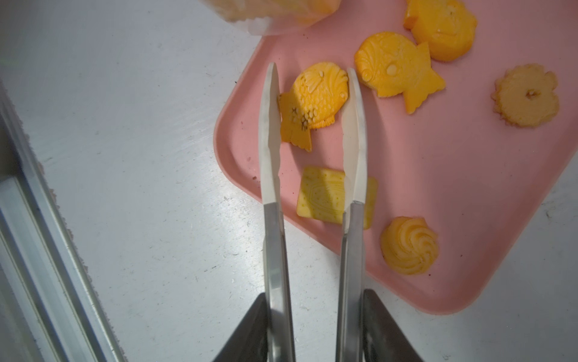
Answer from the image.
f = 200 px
1. Down or up: in the picture, where is the fish cookie @ (312, 99) compared with the pink tray @ (438, 188)?
Up
2. With the gripper camera fixed, should the pink tray @ (438, 188) be shifted right or left to centre it horizontally?
Left
3. For the fish cookie @ (312, 99), the stationary target, which direction must the pink tray @ (438, 188) be moved horizontally in the image?
Left
4. Would the gripper's fingertips be past the pink tray @ (438, 188) after a 20 cm push forward? Yes or no?
Yes
